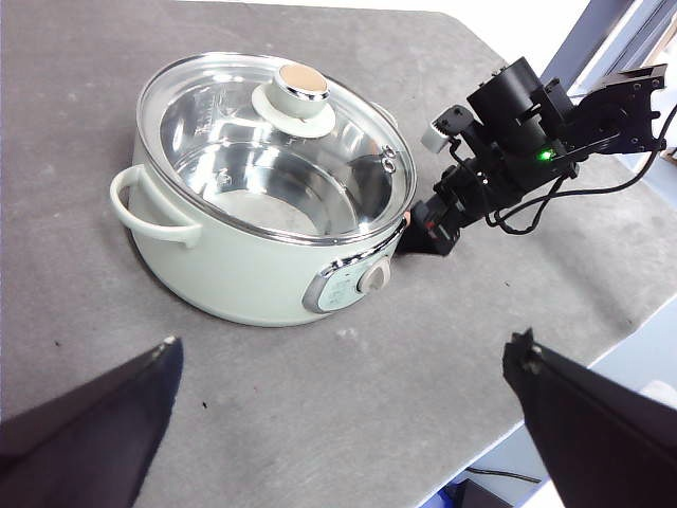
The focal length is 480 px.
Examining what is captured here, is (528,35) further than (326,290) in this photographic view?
Yes

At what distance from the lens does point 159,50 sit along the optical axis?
2.228 ft

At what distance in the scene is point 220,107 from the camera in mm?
455

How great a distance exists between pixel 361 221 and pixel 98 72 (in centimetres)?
39.6

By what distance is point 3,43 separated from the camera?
1.912 ft

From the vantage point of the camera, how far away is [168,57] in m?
0.675

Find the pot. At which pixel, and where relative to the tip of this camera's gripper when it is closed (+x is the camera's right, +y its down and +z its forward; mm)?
(264, 265), offset (-61, -19, 226)

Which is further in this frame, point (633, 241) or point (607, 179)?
point (607, 179)

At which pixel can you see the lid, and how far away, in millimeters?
[291,126], 372 millimeters

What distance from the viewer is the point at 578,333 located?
58.0 cm

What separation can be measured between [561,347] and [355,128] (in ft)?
1.119

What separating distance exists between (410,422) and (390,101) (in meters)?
0.551

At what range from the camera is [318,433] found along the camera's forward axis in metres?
0.402

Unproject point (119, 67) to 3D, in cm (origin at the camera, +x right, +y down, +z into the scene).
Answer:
(-29.4, -24.3, 62.5)

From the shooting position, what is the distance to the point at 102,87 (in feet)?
1.935

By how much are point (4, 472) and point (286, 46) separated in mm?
831

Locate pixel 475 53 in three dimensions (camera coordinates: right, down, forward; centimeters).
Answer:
(28.1, -43.9, 105.3)

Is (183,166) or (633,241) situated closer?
(183,166)

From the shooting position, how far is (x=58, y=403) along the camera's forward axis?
0.093 meters
